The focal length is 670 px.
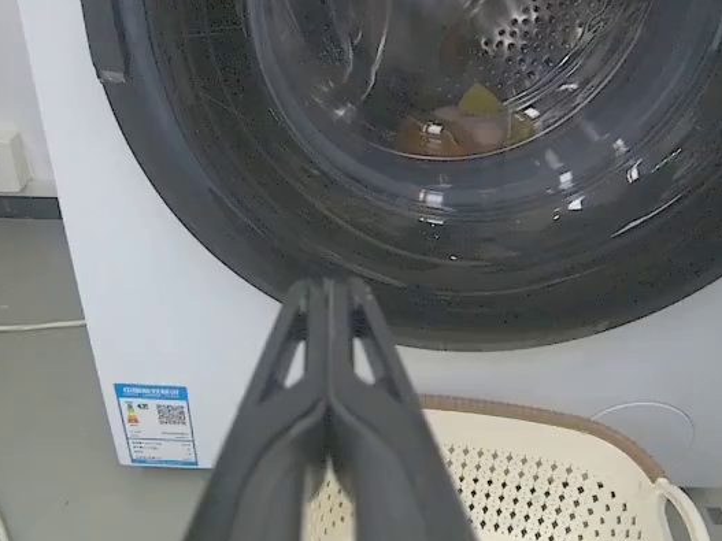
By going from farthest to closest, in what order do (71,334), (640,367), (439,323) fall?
1. (71,334)
2. (640,367)
3. (439,323)

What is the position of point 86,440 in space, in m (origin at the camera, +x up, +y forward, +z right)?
(-0.192, 0.745, -0.308)

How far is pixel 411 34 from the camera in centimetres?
47.5

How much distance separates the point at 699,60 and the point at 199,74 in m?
0.330

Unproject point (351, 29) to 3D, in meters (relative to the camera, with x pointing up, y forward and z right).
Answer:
(0.171, 0.470, -0.006)

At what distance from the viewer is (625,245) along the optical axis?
48.0 cm

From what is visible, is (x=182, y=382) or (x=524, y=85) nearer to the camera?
(x=524, y=85)

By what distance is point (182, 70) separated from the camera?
432mm

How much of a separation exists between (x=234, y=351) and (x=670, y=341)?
14.74 inches

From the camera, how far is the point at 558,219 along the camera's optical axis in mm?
493

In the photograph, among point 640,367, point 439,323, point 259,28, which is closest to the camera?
point 259,28

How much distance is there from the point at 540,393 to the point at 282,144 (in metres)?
0.323

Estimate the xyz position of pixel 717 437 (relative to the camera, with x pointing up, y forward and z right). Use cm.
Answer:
(-15.8, 63.6, 33.6)

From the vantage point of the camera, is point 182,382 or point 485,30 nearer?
point 485,30

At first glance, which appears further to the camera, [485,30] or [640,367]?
[640,367]

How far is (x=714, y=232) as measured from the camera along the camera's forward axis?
465 millimetres

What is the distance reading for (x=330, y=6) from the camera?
459mm

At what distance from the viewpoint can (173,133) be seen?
448 mm

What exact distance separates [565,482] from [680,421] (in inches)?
4.85

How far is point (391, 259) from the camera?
49.9 centimetres

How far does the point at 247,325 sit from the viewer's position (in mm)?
573

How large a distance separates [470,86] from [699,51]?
0.499 ft

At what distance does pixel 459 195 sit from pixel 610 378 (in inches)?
8.72
